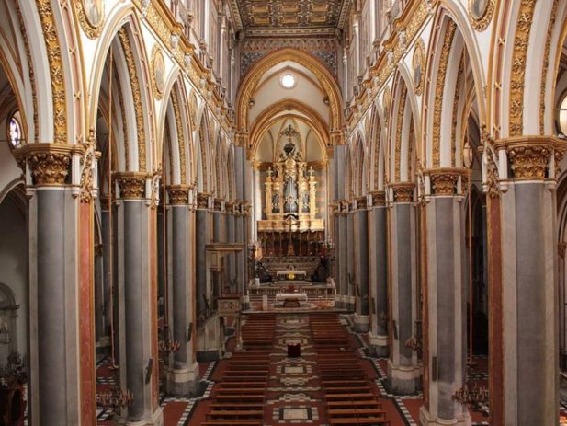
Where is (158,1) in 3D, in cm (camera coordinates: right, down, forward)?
(-285, -482, 1365)

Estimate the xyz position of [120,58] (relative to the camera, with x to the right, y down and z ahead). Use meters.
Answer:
(-3.31, -3.14, 12.18)

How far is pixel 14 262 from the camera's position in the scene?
19509 millimetres

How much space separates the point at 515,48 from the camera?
8.44m

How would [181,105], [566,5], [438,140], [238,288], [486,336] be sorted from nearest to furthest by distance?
1. [566,5]
2. [438,140]
3. [181,105]
4. [486,336]
5. [238,288]

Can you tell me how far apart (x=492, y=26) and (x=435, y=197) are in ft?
15.3

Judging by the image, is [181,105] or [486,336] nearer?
[181,105]

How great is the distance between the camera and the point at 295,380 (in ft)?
62.4

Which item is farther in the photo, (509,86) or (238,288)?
(238,288)

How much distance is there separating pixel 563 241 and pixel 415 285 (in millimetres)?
6346

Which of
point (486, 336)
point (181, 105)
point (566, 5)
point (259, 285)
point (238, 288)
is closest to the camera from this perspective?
point (566, 5)

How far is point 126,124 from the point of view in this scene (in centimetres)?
1287

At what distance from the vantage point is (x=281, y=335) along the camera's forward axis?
26.7 meters

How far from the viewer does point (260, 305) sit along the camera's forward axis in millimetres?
32874

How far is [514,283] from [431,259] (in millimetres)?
4369

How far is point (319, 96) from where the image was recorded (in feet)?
126

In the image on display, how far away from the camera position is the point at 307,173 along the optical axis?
47220 millimetres

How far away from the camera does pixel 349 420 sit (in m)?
12.9

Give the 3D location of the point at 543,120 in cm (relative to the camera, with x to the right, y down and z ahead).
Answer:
(368, -131, 848)

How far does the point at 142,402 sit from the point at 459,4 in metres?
10.1

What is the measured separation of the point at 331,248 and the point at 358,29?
64.1 feet

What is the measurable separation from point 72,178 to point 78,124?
82 centimetres

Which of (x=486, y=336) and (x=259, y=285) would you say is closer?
(x=486, y=336)
